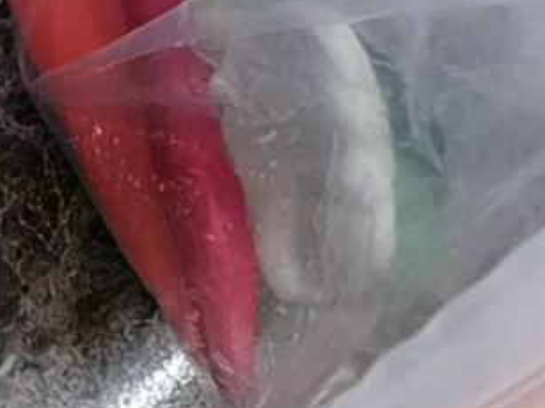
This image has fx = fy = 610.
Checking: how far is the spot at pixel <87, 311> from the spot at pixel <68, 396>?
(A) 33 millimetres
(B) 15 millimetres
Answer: (A)
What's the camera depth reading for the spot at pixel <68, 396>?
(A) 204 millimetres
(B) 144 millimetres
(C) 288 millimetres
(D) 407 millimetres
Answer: (A)
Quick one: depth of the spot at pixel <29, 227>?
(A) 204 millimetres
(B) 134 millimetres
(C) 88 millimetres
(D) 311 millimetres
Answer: (A)
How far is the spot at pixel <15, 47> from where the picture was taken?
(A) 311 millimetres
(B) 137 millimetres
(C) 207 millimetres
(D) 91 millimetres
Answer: (C)
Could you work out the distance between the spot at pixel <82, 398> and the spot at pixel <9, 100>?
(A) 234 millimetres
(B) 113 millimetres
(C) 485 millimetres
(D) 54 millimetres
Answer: (B)
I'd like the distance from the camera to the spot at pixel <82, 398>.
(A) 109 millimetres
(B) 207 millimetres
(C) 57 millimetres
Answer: (B)
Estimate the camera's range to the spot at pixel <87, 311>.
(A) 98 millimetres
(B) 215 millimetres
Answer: (B)
